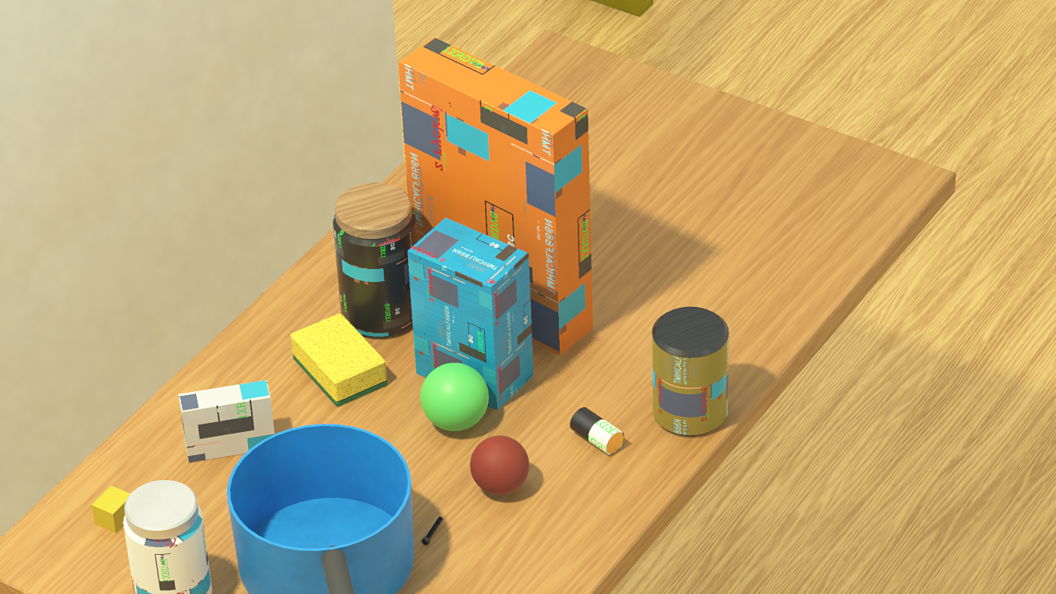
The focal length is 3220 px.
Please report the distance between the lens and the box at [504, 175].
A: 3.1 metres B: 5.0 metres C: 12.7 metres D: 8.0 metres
A
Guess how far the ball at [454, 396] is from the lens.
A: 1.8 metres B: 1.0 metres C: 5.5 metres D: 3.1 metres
D
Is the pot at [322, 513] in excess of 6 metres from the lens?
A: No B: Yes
A
